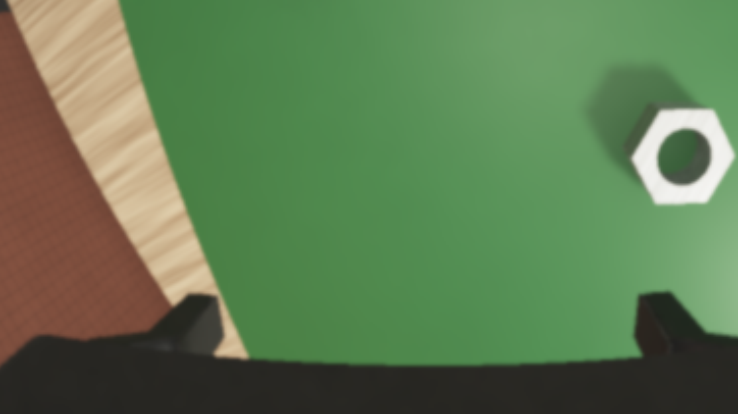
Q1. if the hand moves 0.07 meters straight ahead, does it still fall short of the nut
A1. Yes

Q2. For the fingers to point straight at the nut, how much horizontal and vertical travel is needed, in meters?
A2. Right 0.112 meters, up 0.015 meters

